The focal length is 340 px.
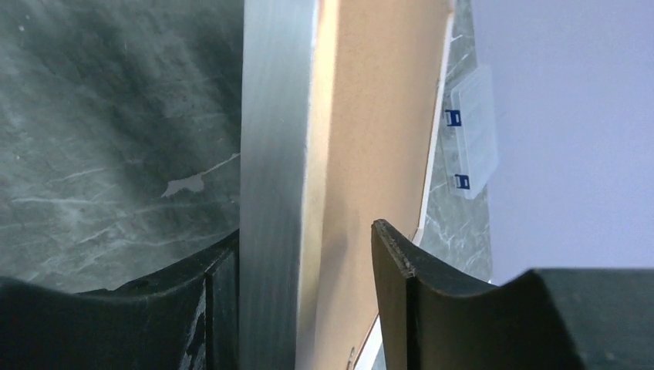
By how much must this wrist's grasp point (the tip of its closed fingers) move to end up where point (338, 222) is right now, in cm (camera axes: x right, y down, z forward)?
(0.8, -0.3, -1.1)

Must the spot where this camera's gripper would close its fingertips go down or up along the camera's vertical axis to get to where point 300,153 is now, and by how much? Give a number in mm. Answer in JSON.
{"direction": "up", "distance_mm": 27}

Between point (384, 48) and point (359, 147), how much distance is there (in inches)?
2.10

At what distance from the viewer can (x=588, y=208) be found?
634mm

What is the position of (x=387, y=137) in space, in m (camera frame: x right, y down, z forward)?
(0.031, -0.026, 0.193)

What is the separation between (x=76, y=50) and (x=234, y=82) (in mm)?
109

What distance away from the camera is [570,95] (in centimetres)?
56.5

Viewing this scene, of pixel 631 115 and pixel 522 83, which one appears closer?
pixel 631 115

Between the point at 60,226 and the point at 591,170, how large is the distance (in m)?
0.751

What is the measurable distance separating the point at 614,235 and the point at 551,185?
140 mm

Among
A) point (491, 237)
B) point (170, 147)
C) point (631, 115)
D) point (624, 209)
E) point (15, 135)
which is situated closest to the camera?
point (15, 135)

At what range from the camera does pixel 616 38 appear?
0.493 metres

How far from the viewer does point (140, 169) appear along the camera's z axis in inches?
9.44

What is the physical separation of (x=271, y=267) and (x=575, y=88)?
649mm

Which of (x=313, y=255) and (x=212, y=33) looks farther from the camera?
(x=212, y=33)

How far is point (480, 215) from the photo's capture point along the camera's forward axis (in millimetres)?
743

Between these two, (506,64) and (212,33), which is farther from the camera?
(506,64)

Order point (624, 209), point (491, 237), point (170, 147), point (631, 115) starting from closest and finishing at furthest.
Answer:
point (170, 147), point (631, 115), point (624, 209), point (491, 237)

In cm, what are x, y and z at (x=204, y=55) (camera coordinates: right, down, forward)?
(-10.2, -10.2, 26.3)

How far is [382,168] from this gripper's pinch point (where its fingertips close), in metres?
0.062

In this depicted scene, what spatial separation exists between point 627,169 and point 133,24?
0.725 meters

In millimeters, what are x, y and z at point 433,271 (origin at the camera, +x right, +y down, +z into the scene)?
(26, 23, 86)

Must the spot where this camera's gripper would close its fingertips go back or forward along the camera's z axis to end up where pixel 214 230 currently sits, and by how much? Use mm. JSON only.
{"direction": "forward", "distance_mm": 137}

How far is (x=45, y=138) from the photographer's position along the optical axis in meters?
0.200

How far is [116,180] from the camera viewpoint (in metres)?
0.230

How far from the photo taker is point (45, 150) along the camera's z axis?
0.201 meters

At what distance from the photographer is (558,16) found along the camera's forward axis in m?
0.524
